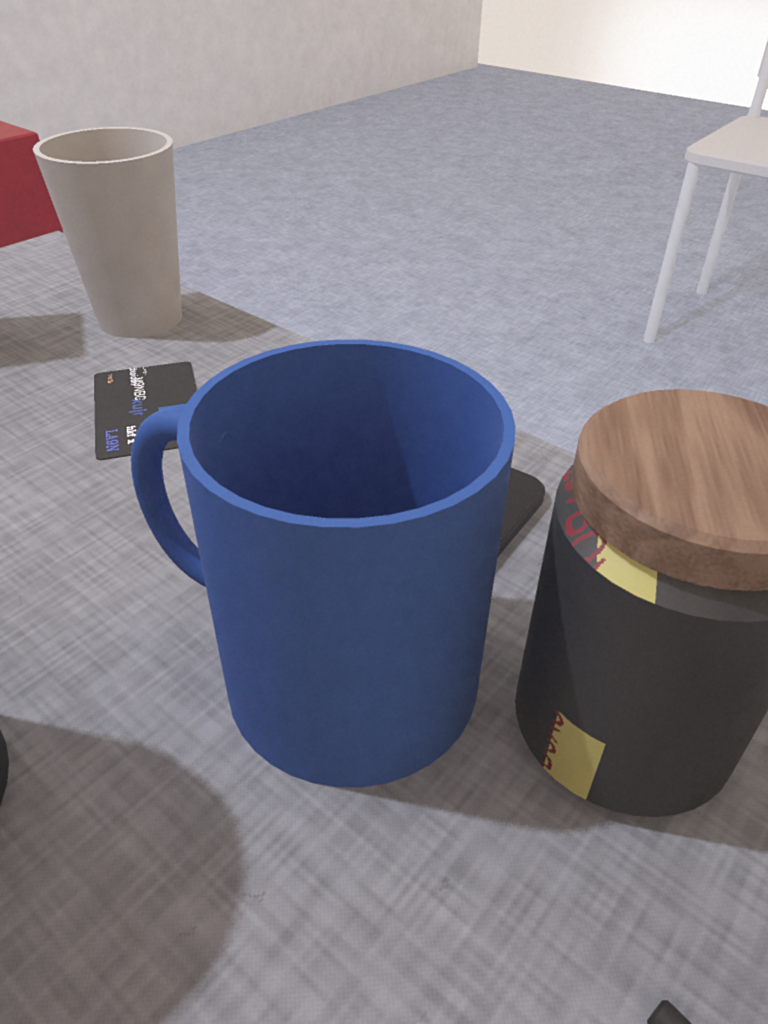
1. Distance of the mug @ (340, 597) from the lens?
About 18.2 cm
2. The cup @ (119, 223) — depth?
About 41.3 cm
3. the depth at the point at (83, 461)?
About 36.6 cm
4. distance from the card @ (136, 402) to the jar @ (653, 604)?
About 31.3 cm
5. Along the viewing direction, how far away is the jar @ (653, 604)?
About 17.3 cm
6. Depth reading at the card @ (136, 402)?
About 40.5 cm
